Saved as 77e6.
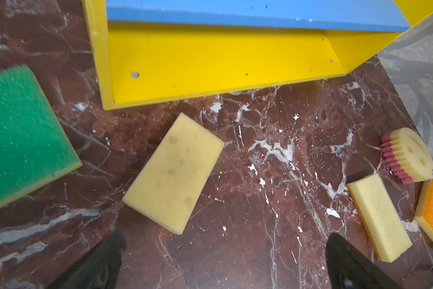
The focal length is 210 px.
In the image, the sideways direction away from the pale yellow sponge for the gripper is right.
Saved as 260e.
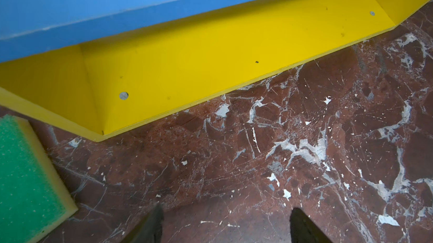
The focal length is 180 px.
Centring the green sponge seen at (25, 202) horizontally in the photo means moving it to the right.
